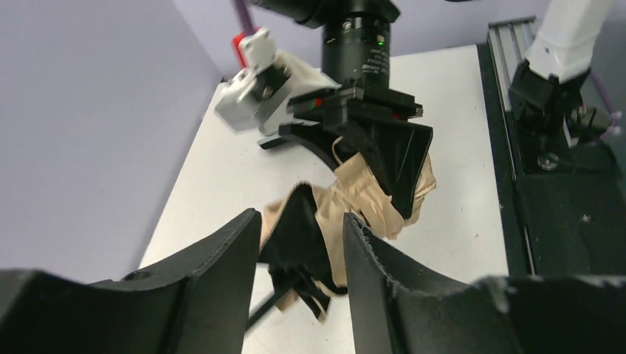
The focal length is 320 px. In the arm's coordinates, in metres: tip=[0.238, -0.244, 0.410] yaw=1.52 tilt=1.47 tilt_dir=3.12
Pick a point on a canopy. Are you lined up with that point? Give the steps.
Canopy: at (369, 203)
Spot straight below the gripper: (397, 335)
Error right in the picture: about 0.020 m, after correcting for the viewing angle (in raw pixels, the point is left of the landing spot)
Error up in the picture: about 0.053 m
Picture right, in the arm's axes = (cos(yaw), sin(yaw)) = (cos(1.52), sin(1.52)) = (0.051, 0.999)
Picture up, in the arm's axes = (-sin(yaw), cos(yaw)) = (-0.999, 0.051)
Move = error right * picture right + error up * picture up = 0.020 * (0.051, 0.999) + 0.053 * (-0.999, 0.051) = (-0.052, 0.023) m
New position = tip + move = (0.238, -0.244) + (-0.052, 0.023) = (0.186, -0.221) m
Distance to move = sqrt((-0.052)^2 + 0.023^2) = 0.057 m
Lined up (within 0.02 m)? 0.057 >= 0.02, so no
